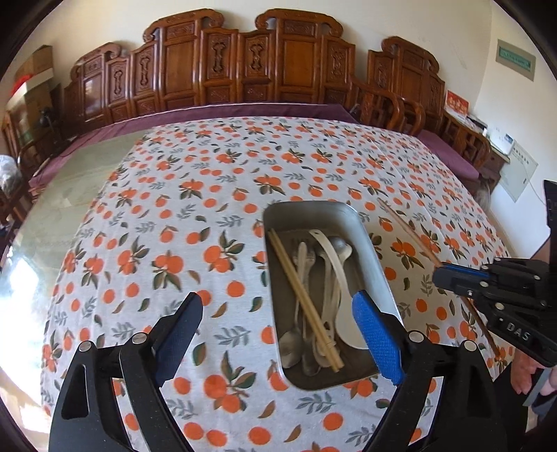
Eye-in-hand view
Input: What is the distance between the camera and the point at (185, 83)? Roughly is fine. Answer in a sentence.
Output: The camera is 95 cm from the point at (185, 83).
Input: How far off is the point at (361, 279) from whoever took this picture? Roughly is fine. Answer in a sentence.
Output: It's roughly 25 cm from the lens.
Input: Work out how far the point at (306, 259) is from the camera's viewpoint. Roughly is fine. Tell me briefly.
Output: Looks like 25 cm.
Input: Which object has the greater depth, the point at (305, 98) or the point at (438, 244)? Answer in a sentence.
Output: The point at (305, 98), it's more distant.
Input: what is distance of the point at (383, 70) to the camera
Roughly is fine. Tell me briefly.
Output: Roughly 95 cm from the viewpoint.
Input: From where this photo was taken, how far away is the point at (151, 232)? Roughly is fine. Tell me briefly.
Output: Somewhere near 29 cm.
